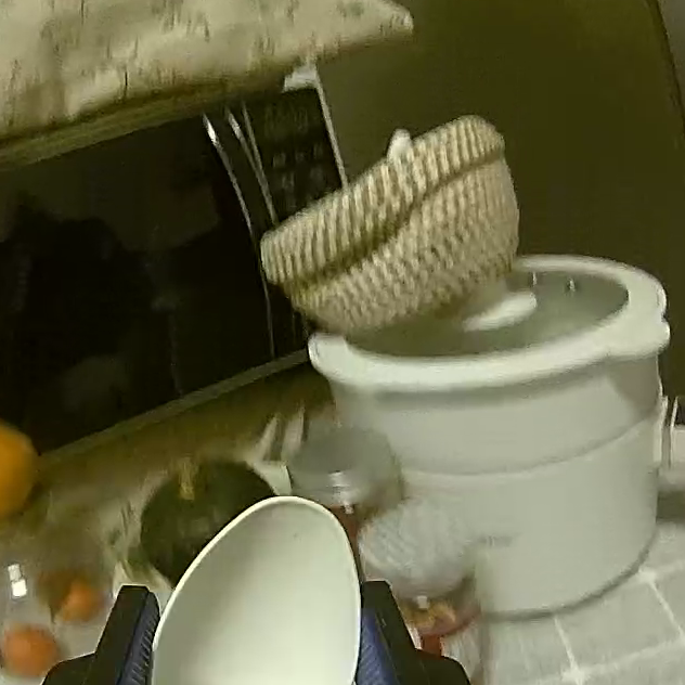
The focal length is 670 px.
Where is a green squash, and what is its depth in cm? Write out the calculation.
Position in the image: (202, 495)
Endpoints: (143, 555), (244, 465)
Size in pixels = √((244 - 143)² + (555 - 465)²) = 135 px
True size ≈ 9.2 cm
Distance from the camera = focal length · true size / size in pixels = 670 · 9.2 / 135 = 45.7 cm
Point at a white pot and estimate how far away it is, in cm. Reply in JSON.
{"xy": [527, 412], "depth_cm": 32.0}
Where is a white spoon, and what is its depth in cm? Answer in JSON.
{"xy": [262, 622], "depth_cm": 12.6}
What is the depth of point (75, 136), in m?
0.475
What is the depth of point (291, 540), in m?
0.130
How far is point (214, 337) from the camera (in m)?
0.566
